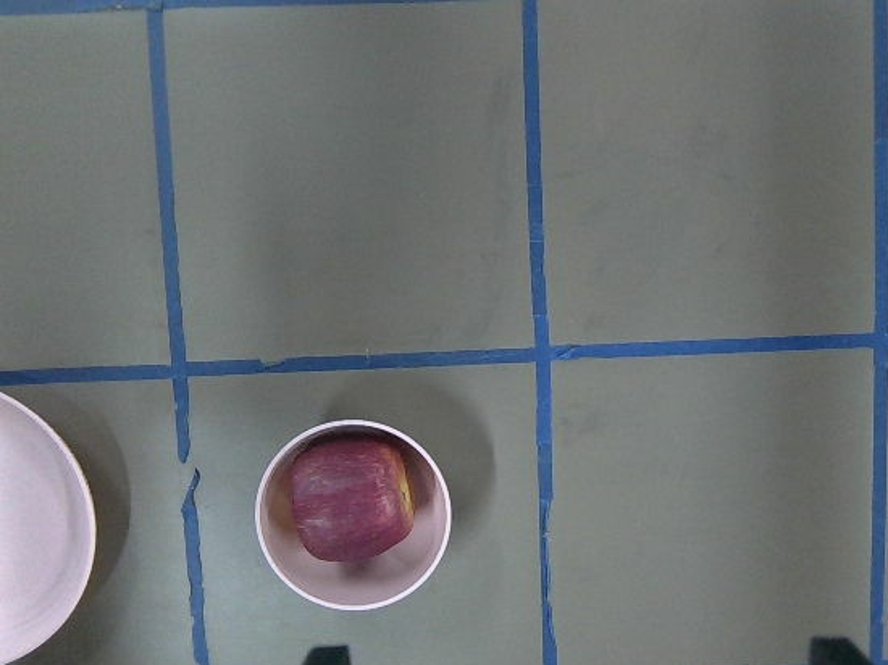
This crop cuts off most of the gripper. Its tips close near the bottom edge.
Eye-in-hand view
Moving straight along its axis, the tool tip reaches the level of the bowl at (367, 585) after 31.3 cm.
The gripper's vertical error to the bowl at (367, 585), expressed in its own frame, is 10.1 cm down.
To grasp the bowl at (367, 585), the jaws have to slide left.
